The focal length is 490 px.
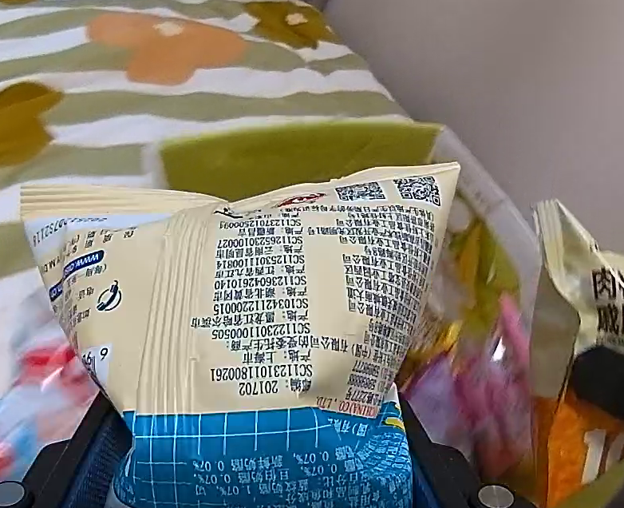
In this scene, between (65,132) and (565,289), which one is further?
(65,132)

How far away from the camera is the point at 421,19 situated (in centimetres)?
110.0

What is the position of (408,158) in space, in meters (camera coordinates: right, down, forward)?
(0.083, -0.082, 0.413)

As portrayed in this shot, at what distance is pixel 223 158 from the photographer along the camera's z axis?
32.0 centimetres

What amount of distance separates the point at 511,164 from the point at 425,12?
436 mm

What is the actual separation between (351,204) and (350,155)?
0.952 ft

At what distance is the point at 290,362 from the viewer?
81mm

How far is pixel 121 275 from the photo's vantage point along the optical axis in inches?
3.55

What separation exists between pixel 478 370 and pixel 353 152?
190 millimetres

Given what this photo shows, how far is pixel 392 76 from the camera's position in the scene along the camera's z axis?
4.026 feet

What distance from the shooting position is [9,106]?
2.103ft

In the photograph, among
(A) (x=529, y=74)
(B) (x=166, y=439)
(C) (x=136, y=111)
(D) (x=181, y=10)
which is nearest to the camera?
(B) (x=166, y=439)

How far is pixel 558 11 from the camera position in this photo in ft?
2.612

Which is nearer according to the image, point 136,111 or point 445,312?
point 445,312

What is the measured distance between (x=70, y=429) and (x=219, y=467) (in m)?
0.183

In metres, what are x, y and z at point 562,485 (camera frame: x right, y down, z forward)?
(0.086, 0.074, 0.135)

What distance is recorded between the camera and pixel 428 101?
114.2 cm

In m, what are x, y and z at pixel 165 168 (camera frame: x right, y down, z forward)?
(-0.091, -0.055, 0.295)

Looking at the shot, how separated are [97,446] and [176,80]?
33.63 inches

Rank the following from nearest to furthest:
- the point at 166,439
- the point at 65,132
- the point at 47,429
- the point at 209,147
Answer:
the point at 166,439 < the point at 47,429 < the point at 209,147 < the point at 65,132

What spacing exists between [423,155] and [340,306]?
0.356m

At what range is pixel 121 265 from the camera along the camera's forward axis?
9.1 centimetres

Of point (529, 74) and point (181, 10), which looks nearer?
point (529, 74)
